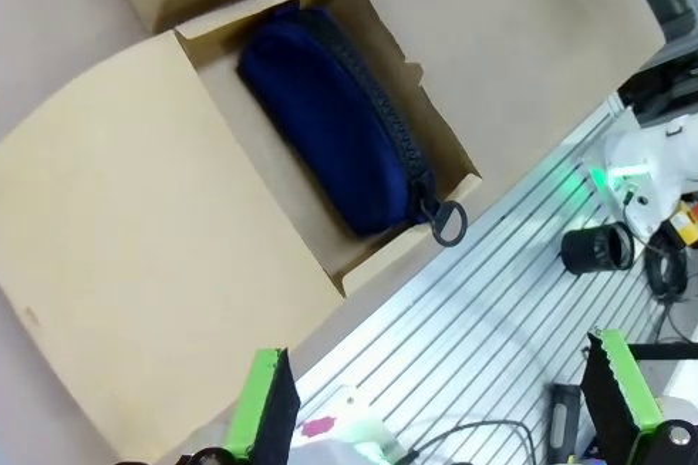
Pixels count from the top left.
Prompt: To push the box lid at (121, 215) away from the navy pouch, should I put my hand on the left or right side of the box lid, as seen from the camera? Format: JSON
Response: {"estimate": "right"}

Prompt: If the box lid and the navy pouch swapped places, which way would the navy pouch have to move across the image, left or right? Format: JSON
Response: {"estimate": "left"}

